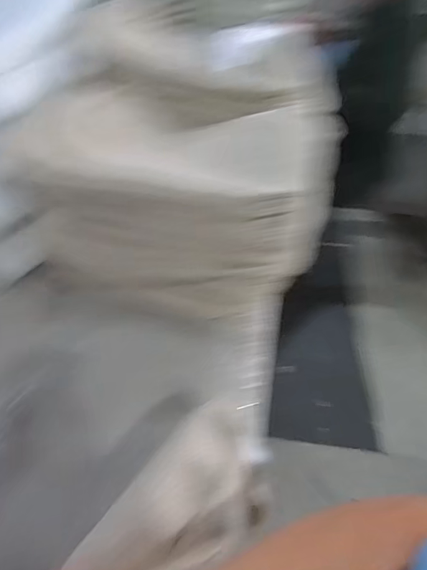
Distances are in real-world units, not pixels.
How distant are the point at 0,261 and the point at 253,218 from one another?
0.561 meters

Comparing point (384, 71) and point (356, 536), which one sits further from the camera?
point (384, 71)

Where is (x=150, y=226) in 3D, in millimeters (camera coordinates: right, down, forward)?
(-105, -97, 692)

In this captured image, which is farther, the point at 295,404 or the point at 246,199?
the point at 295,404

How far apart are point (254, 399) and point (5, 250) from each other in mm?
609

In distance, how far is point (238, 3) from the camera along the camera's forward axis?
1.929 m

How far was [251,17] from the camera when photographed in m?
1.962

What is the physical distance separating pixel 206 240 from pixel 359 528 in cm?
47.8

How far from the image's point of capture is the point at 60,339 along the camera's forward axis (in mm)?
960

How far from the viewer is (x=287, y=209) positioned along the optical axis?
0.705 meters

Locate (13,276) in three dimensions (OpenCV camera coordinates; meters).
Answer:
(-0.443, -0.018, 0.895)

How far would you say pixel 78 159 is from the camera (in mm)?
630

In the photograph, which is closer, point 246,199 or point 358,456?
point 246,199

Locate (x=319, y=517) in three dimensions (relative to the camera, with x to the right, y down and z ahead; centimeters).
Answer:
(8.1, 17.8, 31.8)

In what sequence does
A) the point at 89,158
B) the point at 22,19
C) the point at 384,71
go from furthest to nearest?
the point at 384,71 > the point at 22,19 > the point at 89,158

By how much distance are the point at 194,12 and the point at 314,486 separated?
73.05 inches

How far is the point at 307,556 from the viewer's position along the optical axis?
0.311m

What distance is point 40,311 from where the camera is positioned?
0.938 metres

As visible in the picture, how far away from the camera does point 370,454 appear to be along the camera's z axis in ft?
4.437

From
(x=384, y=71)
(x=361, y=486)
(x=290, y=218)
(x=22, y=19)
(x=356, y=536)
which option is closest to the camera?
(x=356, y=536)

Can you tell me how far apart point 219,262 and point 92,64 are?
51.9 centimetres

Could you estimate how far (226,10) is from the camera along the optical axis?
76.26 inches

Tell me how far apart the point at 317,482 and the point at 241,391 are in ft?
2.624
